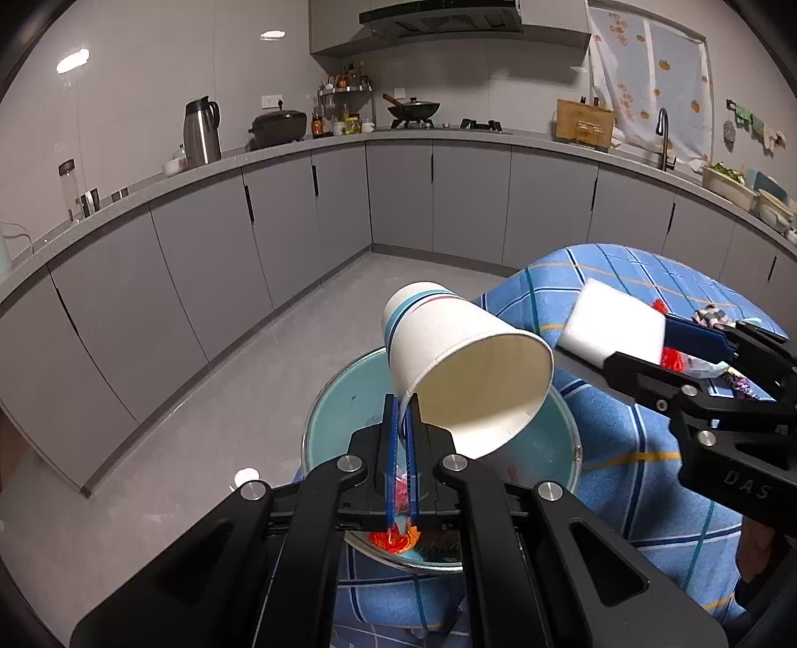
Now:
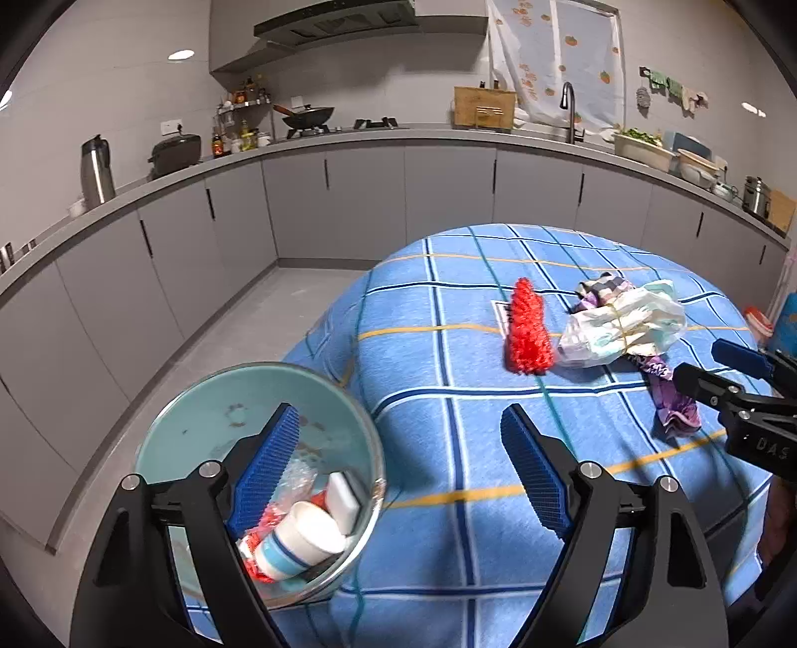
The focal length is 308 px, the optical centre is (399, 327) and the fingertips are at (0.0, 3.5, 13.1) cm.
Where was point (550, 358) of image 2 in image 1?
[681, 366]
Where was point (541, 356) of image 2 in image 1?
[677, 363]
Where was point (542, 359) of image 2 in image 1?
[677, 365]
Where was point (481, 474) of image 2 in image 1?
[656, 441]
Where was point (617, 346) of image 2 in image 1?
[723, 365]
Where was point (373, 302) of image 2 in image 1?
[544, 300]
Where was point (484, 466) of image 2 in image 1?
[655, 436]
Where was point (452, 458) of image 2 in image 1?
[636, 427]
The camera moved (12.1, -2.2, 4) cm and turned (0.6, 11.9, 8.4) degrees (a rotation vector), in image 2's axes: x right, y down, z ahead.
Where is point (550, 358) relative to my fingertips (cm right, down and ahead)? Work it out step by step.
In image 1: (681, 366)
Lens distortion: too large to triangulate
Estimated depth ~ 23.1 cm
Right of the camera ~ 12.4 cm
Down from the camera ~ 2.6 cm
Offset = (right, down, depth) - fingertips = (12.4, 2.6, 23.1) - (0.0, 3.5, 13.1) = (12.4, -0.9, 10.0) cm
If I closed now, would that point be between the fingertips? no
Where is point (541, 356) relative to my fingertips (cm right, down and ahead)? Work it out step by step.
In image 1: (677, 363)
Lens distortion: too large to triangulate
Estimated depth ~ 23.1 cm
Right of the camera ~ 11.6 cm
Down from the camera ~ 2.4 cm
Offset = (right, down, depth) - fingertips = (11.6, 2.4, 23.1) - (0.0, 3.5, 13.1) = (11.6, -1.1, 10.0) cm
If I closed now, would that point be between the fingertips? no
